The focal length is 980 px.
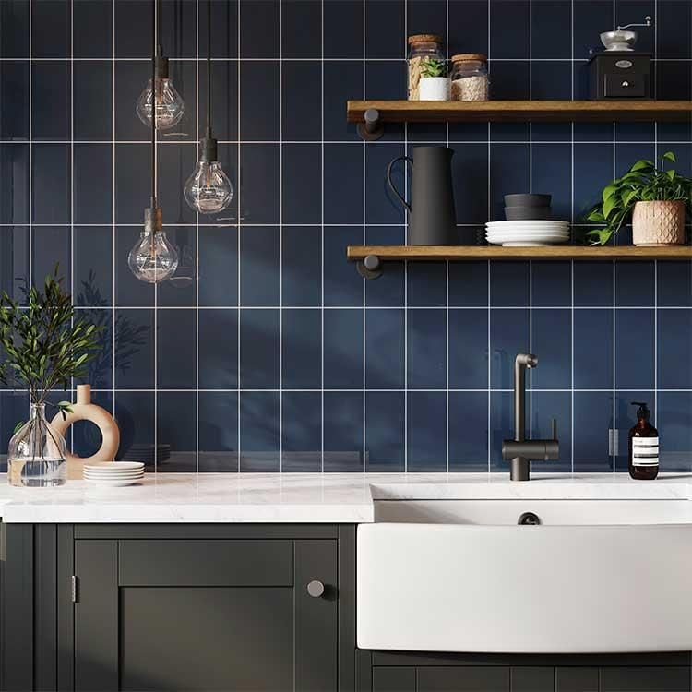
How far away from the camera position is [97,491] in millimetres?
2393

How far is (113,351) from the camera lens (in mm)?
2785

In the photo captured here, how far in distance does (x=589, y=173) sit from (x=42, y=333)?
161 cm

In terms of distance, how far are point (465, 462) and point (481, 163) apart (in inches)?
33.5

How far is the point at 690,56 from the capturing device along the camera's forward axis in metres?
2.78

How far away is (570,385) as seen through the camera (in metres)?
2.79

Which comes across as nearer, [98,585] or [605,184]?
[98,585]

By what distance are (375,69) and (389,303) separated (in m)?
0.66

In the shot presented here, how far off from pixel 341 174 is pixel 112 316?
767 millimetres

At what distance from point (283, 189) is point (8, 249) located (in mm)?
803

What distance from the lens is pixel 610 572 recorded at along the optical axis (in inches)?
84.4

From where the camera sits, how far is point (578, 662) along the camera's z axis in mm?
2191

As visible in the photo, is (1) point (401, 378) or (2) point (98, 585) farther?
(1) point (401, 378)

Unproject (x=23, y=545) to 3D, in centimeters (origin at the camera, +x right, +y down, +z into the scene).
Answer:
(-72, 45, 219)

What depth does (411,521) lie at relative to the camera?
2537 millimetres

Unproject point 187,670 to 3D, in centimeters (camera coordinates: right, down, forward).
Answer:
(-35, 72, 219)

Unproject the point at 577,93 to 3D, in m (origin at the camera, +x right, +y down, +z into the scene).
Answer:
(0.66, -0.72, 2.79)

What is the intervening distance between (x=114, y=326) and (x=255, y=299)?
41 centimetres

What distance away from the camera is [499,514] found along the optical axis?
8.34 feet

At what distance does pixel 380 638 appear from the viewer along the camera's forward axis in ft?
7.05
